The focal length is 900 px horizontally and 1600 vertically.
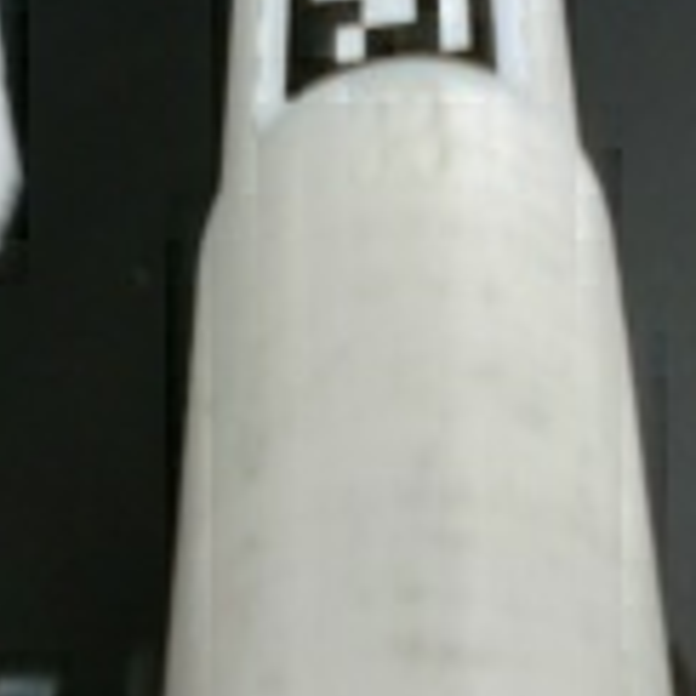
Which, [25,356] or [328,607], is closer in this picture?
[328,607]

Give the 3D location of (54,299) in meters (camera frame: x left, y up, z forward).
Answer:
(0.050, 0.005, 0.153)

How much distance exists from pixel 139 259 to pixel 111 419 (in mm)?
17

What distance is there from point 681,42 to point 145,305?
0.10 metres

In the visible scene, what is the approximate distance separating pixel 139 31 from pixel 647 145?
3.72 inches

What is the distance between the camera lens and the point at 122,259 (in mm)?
155

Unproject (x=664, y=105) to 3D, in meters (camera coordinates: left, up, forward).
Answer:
(-0.058, 0.025, 0.164)

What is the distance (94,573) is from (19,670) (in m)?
0.01

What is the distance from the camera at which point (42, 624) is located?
5.46 inches

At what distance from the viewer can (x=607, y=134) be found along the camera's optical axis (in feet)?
0.53

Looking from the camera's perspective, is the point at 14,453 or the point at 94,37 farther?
the point at 94,37

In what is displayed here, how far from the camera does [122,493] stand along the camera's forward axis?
14.4 centimetres

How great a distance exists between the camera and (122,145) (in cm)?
16.2

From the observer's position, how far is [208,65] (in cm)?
16.7

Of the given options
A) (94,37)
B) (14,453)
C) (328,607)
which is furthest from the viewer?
(94,37)

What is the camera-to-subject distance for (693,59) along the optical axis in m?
0.17

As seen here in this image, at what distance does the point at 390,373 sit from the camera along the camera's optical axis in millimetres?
70

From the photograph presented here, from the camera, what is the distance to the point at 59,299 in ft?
0.50

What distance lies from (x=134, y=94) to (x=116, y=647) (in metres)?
0.06

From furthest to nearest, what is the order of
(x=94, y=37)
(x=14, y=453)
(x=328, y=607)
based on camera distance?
(x=94, y=37), (x=14, y=453), (x=328, y=607)

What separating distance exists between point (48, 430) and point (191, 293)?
0.085 ft

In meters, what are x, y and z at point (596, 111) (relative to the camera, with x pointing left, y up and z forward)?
(-0.046, 0.024, 0.164)

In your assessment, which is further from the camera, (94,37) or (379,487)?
(94,37)
